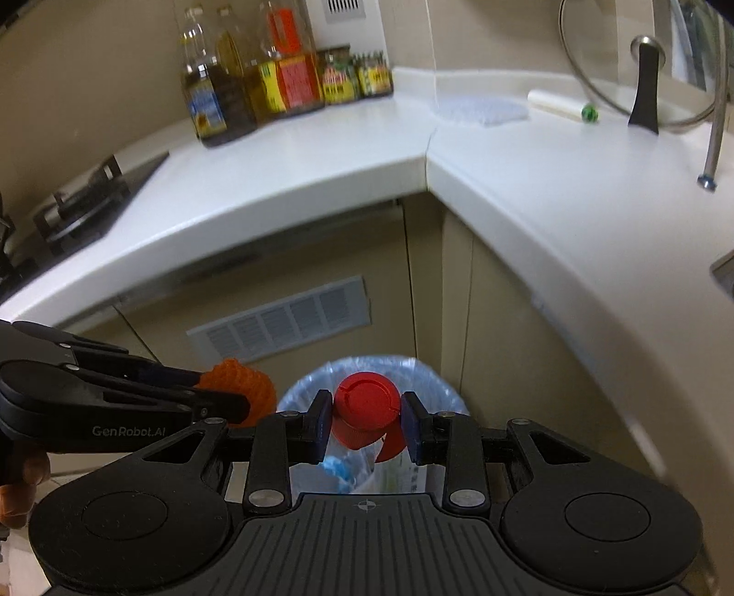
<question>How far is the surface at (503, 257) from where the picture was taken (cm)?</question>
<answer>22.5 centimeters</answer>
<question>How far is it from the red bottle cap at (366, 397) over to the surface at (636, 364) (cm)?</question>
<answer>12.9 centimeters</answer>
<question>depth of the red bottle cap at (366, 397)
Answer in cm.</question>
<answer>14.3 centimeters</answer>
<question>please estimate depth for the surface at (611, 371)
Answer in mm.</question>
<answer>141 millimeters</answer>
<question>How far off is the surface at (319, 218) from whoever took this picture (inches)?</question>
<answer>12.2 inches</answer>
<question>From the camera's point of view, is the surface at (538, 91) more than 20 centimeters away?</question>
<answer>Yes</answer>
